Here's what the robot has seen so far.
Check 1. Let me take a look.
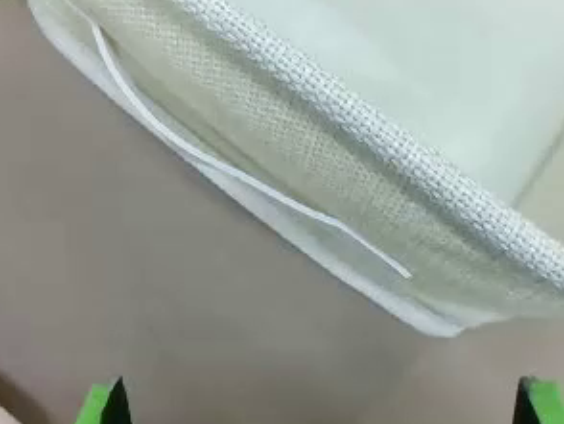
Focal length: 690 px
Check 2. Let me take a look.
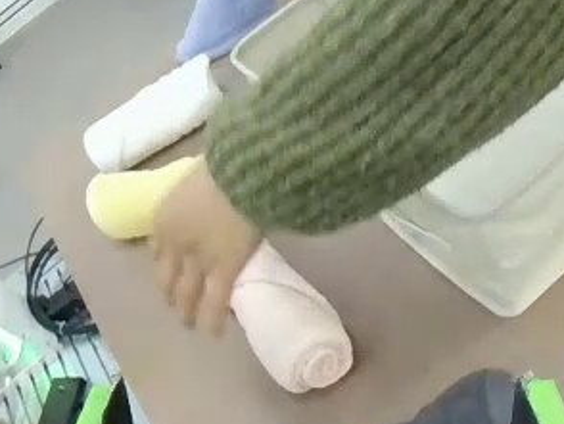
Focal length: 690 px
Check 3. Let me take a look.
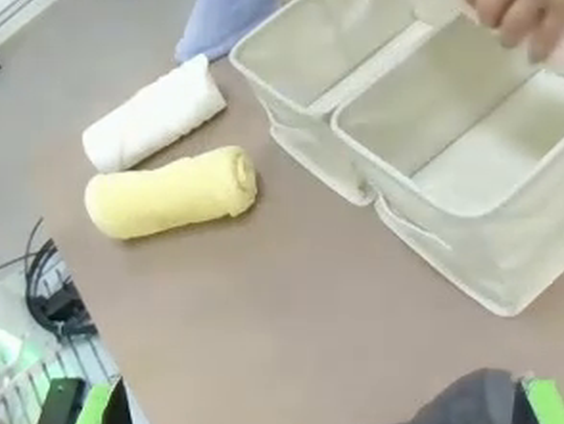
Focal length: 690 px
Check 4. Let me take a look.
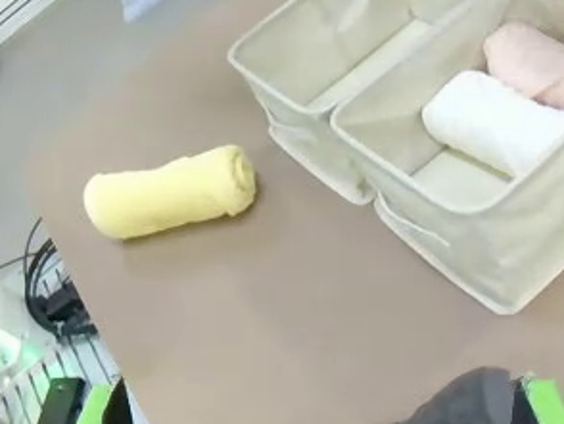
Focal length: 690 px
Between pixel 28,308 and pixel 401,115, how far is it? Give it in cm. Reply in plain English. I'd say 72.3 cm.
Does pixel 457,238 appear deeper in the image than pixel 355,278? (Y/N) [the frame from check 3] N.
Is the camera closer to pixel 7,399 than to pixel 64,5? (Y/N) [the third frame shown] Y.
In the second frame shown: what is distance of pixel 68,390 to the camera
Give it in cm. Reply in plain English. The camera is 97.2 cm from pixel 68,390.
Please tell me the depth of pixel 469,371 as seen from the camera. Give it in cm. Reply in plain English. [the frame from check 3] Close to 59.3 cm.
